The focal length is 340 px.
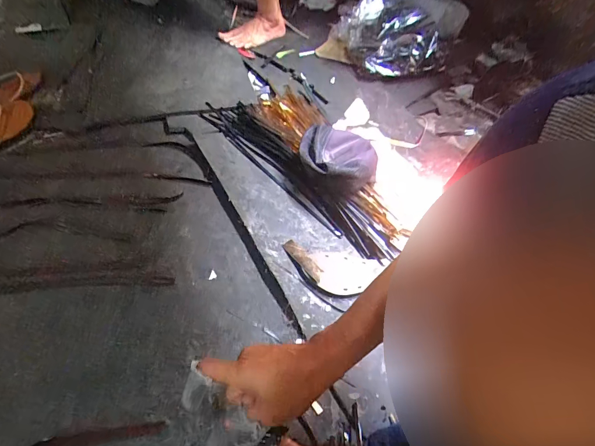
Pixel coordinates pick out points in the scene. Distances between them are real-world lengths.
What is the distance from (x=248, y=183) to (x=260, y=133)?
0.168 meters

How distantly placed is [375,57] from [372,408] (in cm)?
98.3

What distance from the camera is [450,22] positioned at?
1167 millimetres

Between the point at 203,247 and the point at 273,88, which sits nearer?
the point at 203,247

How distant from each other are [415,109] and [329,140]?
1.284 ft

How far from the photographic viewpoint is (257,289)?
665mm

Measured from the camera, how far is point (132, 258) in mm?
646

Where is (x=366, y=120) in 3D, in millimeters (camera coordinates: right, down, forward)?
(212, -315, 1056)

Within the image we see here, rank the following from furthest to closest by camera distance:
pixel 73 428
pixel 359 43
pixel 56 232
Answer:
pixel 359 43 → pixel 56 232 → pixel 73 428

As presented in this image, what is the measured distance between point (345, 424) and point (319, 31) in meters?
1.779

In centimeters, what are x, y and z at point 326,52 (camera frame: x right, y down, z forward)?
(10.1, -59.3, 119.5)

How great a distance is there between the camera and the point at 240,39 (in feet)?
3.836

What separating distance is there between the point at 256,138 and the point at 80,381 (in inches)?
24.02

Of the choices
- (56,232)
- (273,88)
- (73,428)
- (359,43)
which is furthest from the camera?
(359,43)

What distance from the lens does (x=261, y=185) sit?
79.9 cm

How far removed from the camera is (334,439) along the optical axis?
533mm

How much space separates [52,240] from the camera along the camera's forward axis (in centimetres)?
63.9

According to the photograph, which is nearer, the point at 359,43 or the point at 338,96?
the point at 338,96

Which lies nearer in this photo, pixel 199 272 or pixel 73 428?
pixel 73 428

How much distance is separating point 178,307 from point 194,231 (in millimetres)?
158

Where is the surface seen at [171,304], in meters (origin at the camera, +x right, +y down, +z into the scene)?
(-0.226, 0.146, 0.618)

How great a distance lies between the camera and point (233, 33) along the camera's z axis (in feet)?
3.684

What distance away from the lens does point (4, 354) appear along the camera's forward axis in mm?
543
